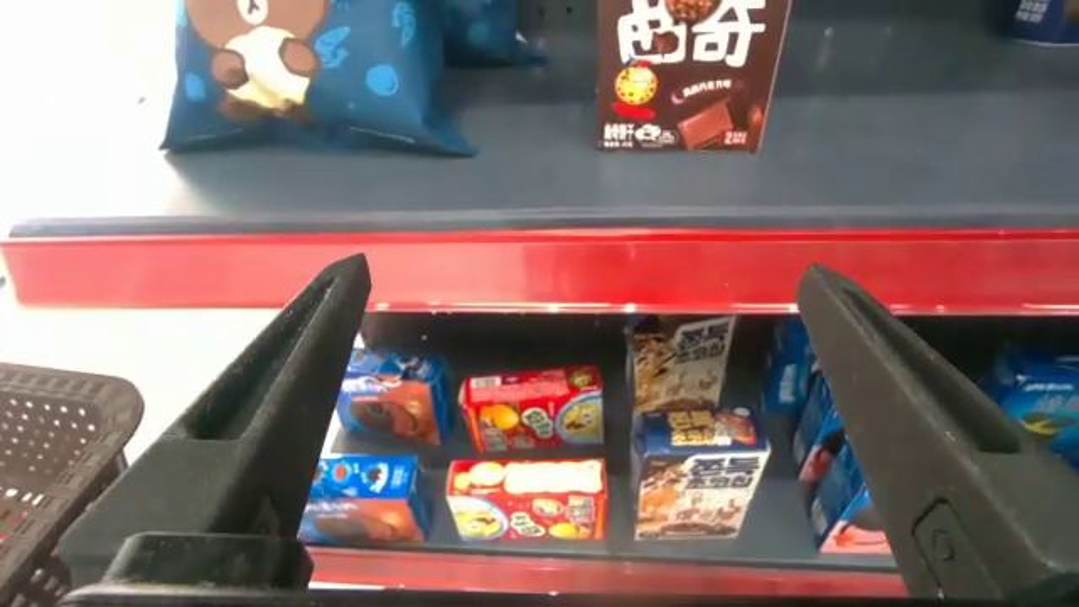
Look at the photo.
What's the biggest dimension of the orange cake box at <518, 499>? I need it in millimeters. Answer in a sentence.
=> I'd say 151 millimetres.
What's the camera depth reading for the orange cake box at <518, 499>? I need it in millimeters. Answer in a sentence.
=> I'd say 529 millimetres.
